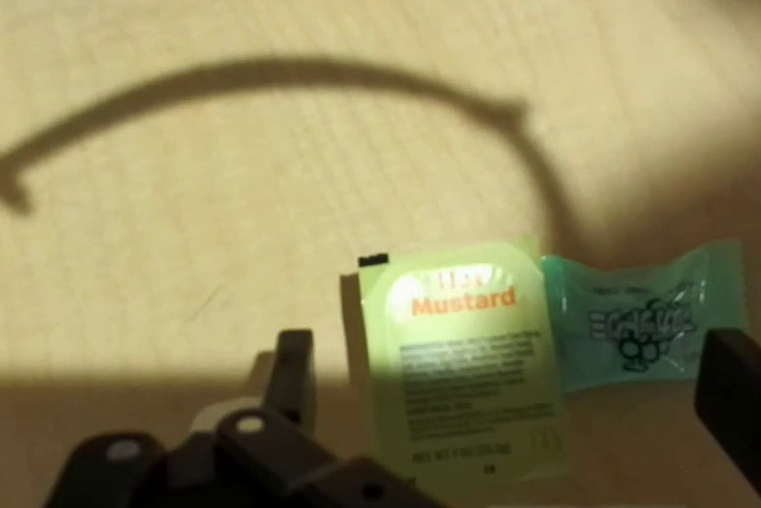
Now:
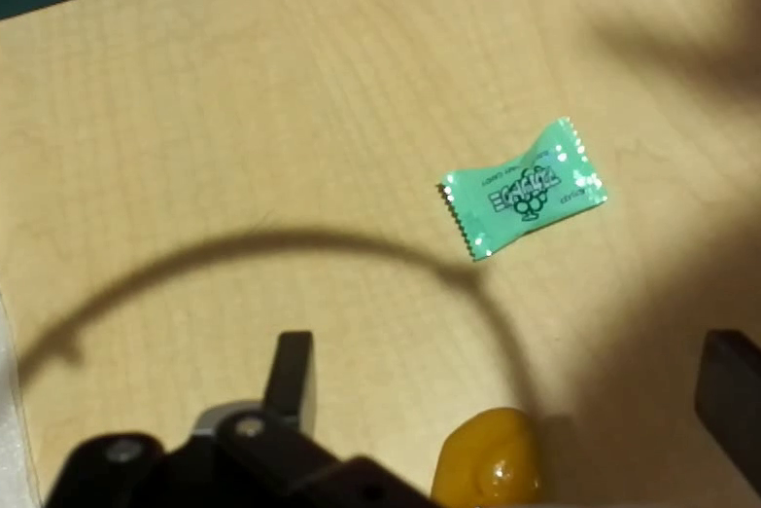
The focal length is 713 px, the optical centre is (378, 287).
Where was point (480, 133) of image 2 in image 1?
[518, 169]
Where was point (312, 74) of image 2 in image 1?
[271, 73]
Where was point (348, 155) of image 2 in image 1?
[329, 200]
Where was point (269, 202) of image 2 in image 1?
[216, 274]
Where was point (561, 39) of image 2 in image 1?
[625, 28]
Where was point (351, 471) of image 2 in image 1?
on the gripper
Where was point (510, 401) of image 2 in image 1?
out of view
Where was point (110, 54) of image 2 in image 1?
out of view
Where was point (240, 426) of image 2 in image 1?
on the gripper
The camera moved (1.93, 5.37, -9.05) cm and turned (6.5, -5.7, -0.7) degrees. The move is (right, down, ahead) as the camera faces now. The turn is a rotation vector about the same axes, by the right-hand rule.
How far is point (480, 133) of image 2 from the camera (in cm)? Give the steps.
Match in image 1: (518, 169)
Lens distortion: small
Corrected for the turn = (518, 169) rotated by (-6.5, 5.7, 0.7) degrees = (592, 251)
Parallax in y = 251 - 133 = 118 px
Pixels from centre = 251 - 287 = -36 px
Depth = (focal length * move down - pixels from centre * move ahead) / parallax = (713 * 5.37 - (-36) * (-9.05)) / 118 = (3828.81 - 325.8) / 118 = 3503.01 / 118 = 29.7 cm
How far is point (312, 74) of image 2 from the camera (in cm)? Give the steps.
Match in image 1: (271, 73)
Lens distortion: small
Corrected for the turn = (271, 73) rotated by (-6.5, 5.7, 0.7) degrees = (347, 159)
Parallax in y = 159 - 74 = 85 px
Pixels from centre = 159 - 287 = -128 px
Depth = (focal length * move down - pixels from centre * move ahead) / parallax = (713 * 5.37 - (-128) * (-9.05)) / 85 = (3828.81 - 1158.4) / 85 = 2670.41 / 85 = 31.4 cm
